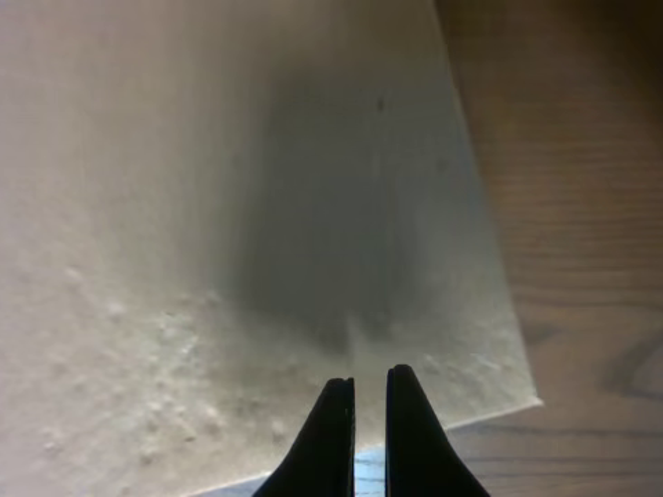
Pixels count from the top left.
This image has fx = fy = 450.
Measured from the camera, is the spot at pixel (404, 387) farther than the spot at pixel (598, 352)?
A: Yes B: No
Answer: B: No
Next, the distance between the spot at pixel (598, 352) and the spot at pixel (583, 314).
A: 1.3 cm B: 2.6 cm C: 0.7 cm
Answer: B: 2.6 cm
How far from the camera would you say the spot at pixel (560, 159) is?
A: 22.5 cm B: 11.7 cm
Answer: A: 22.5 cm
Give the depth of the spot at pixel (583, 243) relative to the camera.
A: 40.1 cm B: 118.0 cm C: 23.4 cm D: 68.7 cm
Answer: C: 23.4 cm
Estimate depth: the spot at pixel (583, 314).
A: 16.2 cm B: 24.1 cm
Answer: B: 24.1 cm
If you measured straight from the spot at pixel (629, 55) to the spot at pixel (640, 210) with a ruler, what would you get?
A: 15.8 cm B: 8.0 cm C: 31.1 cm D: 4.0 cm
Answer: B: 8.0 cm
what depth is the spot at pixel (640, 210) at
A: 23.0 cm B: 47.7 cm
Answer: A: 23.0 cm
